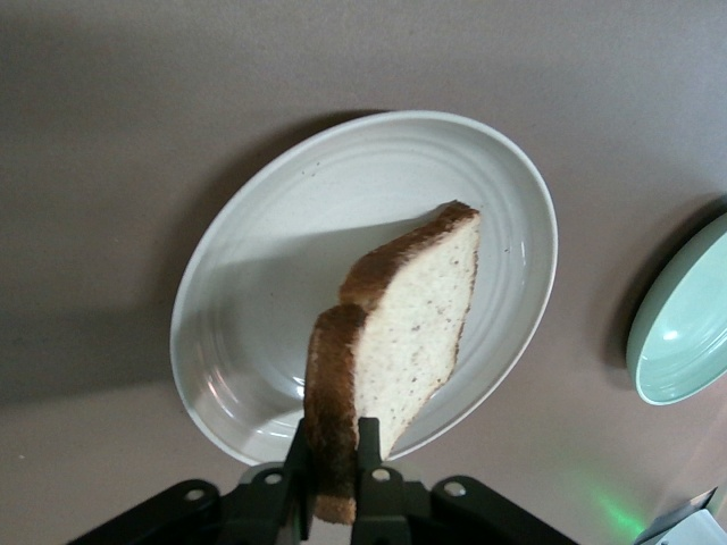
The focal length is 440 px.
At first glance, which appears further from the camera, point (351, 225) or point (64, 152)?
point (351, 225)

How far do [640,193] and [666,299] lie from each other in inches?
3.34

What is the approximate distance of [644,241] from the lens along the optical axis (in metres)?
0.311

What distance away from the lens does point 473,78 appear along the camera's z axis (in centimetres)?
19.9

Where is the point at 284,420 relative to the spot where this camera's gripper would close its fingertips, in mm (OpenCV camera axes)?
(-34, 14, 70)

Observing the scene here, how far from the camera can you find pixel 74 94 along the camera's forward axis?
144 mm

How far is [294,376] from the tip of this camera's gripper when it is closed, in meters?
0.062

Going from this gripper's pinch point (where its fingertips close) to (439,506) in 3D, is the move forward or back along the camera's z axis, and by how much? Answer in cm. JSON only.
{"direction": "back", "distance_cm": 5.7}

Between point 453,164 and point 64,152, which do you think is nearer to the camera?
point 64,152

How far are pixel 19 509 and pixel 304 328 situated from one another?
0.160m

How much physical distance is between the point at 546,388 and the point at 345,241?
0.783 feet

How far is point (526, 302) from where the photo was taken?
0.856ft

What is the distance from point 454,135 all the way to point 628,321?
0.260 metres

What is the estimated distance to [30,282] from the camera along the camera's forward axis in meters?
0.165

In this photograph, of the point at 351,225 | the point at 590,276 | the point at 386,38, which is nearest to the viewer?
the point at 386,38

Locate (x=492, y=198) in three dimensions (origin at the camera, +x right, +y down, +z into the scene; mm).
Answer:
(64, -41, 226)

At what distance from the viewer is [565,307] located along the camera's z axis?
0.309 metres

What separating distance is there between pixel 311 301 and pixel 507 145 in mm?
112

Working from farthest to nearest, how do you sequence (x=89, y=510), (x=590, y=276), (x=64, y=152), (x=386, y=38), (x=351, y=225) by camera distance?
(x=590, y=276), (x=89, y=510), (x=351, y=225), (x=386, y=38), (x=64, y=152)

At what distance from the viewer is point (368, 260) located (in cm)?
17.3

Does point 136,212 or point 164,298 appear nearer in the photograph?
point 136,212

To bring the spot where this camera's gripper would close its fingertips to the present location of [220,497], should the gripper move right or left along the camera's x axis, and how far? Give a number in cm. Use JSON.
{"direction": "left", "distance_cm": 2.8}

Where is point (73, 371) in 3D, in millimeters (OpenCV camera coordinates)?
(-126, 41, 188)

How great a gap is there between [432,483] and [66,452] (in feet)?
0.835

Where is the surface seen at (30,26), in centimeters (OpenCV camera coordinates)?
(-10.2, -7.6, 13.3)

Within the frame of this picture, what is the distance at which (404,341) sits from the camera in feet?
0.601

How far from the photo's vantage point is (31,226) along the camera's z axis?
0.157m
